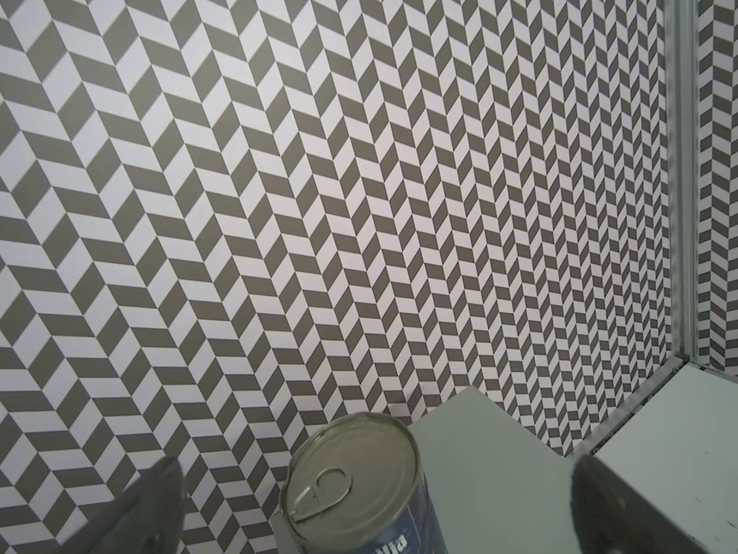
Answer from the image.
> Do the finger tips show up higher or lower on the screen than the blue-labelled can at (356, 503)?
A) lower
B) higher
B
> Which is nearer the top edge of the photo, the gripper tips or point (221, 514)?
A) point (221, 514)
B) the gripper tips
B
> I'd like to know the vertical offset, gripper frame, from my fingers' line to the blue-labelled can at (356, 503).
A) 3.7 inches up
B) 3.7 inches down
B
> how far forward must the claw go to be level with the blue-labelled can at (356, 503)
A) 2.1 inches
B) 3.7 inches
A
